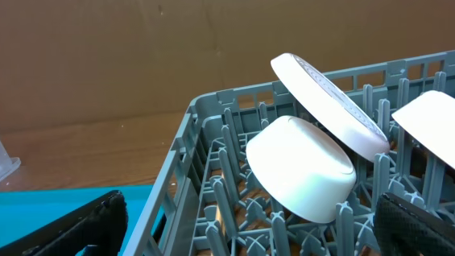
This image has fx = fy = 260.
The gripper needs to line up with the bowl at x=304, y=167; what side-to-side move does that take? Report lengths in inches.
1.8 inches right.

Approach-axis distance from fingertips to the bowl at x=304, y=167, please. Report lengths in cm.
11.2 centimetres.

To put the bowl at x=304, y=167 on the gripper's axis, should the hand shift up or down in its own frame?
Down.

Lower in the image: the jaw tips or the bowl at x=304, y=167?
The jaw tips.

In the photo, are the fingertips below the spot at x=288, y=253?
No.

